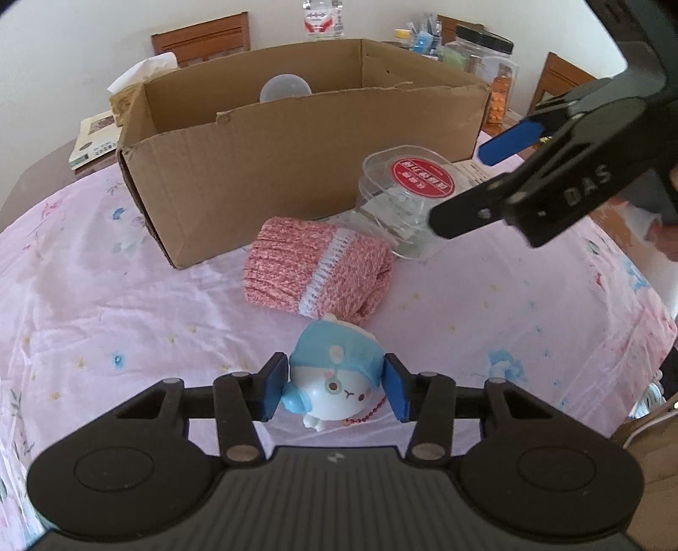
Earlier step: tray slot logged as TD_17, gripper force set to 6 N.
From the camera, how far is the pink sock located at (315, 271)? Give it in cm. Answer: roughly 17.8 centimeters
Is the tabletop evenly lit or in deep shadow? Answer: The tabletop is fairly evenly lit, with no deep shadow over it.
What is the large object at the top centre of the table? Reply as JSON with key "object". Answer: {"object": "open cardboard box"}
I want to know how far the spot at (255, 87) is from the camera. Give it in cm. Answer: roughly 32.1 centimeters
distance the pink sock located at (315, 271) and the spot at (474, 73)
Give it in cm. Answer: roughly 40.1 centimeters
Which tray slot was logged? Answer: The logged tray slot was TD_17.
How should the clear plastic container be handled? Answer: Grip it gently by its sides so that the thin plastic doesn't get crushed.
